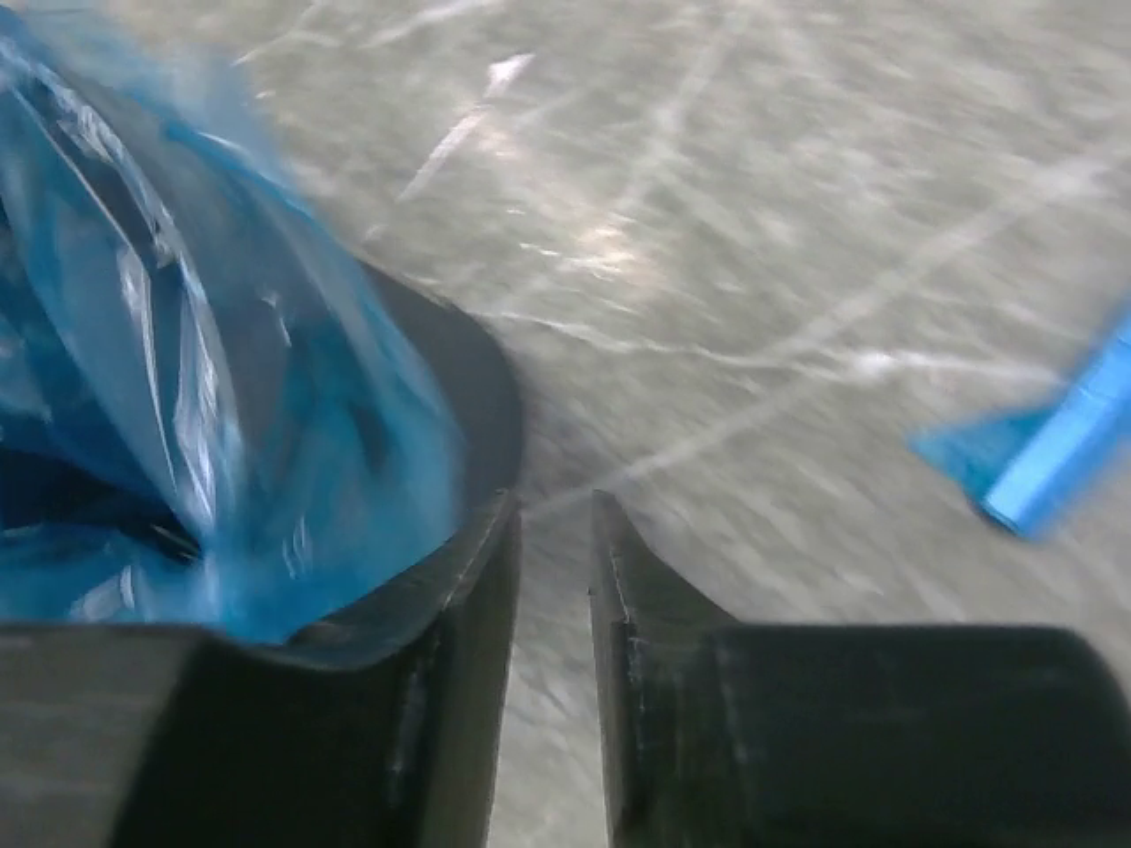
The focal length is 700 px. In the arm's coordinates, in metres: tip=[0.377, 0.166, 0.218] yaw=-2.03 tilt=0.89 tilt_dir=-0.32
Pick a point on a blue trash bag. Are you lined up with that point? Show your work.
Blue trash bag: at (234, 449)
Going straight down, the gripper lands at: (643, 458)
Offset right in the picture ≈ -0.038 m
Offset up in the picture ≈ 0.014 m
Picture right, in the arm's axes = (cos(yaw), sin(yaw)) = (cos(-2.03), sin(-2.03)) = (-0.443, -0.896)
Picture up, in the arm's axes = (-sin(yaw), cos(yaw)) = (0.896, -0.443)
Move = offset right × picture right + offset up × picture up = -0.038 × (-0.443, -0.896) + 0.014 × (0.896, -0.443) = (0.029, 0.028) m
Goal = tip + move = (0.377, 0.166) + (0.029, 0.028) = (0.406, 0.194) m
Length of the move = √(0.029² + 0.028²) = 0.040 m
Lined up (within 0.02 m)? 0.040 ≥ 0.02, so no
